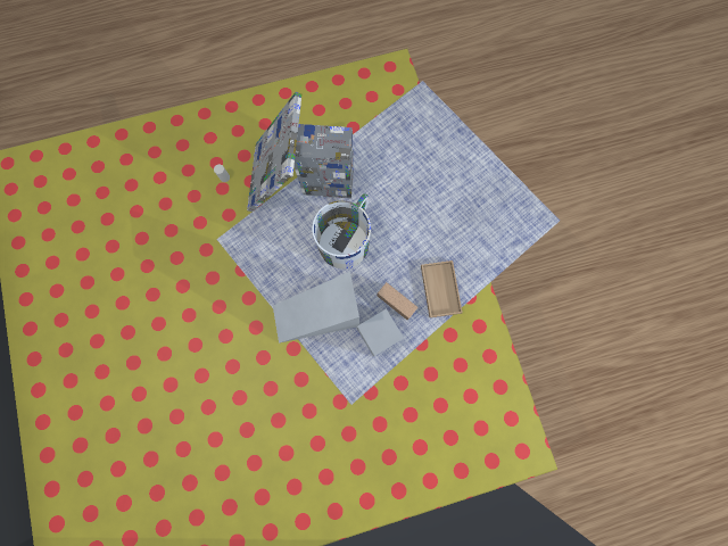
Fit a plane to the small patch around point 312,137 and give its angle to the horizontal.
0 degrees

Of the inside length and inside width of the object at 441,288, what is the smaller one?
4.4 cm

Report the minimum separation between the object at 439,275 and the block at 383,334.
5.4 cm

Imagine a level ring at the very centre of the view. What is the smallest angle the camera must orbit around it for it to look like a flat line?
78 degrees

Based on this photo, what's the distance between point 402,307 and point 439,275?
8.4 cm

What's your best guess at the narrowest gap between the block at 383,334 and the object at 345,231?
8.3 cm

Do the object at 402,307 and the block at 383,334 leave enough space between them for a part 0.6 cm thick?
yes

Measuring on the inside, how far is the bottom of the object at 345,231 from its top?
8.0 cm

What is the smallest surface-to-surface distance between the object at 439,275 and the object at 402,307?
1.8 cm

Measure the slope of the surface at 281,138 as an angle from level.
60 degrees

